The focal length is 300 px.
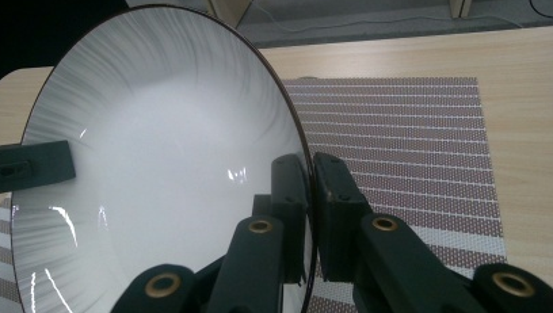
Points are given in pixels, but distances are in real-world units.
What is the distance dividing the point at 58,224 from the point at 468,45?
374mm

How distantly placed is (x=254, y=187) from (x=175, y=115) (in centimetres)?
6.6

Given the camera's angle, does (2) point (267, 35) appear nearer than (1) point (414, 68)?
No

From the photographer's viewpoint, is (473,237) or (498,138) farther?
(498,138)

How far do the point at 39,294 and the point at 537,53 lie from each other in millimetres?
417

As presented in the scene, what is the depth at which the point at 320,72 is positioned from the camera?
0.318 meters

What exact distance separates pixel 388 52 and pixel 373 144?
12.7cm

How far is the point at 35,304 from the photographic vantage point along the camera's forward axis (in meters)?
0.164

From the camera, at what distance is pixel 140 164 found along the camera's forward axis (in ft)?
0.593

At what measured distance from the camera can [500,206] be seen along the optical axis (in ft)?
0.628

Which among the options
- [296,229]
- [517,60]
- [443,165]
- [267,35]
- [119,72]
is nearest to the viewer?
[296,229]

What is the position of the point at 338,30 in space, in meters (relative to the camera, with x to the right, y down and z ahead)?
(0.323, -0.660, 1.535)

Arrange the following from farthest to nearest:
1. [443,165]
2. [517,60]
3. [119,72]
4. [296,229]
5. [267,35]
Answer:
[267,35], [517,60], [443,165], [119,72], [296,229]

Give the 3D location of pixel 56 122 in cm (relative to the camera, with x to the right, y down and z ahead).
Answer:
(-13.3, -2.1, 17.7)

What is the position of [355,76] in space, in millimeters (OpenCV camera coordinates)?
(81, -82, 300)

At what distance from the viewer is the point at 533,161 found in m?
0.204

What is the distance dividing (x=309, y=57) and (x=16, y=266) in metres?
0.309

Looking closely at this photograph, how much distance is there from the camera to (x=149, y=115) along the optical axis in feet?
0.578

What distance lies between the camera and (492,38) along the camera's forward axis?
287 mm

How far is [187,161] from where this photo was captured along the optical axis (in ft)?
0.560

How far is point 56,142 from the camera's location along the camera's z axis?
0.573 ft

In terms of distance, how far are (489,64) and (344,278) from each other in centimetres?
28.8

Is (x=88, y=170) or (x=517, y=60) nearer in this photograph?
(x=88, y=170)
